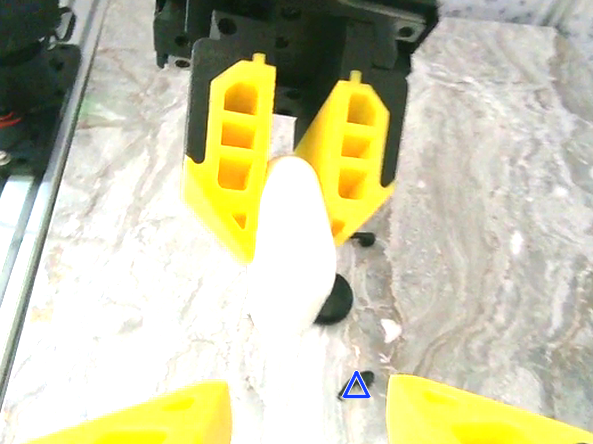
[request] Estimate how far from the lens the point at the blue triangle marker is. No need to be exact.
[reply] 0.35 m.
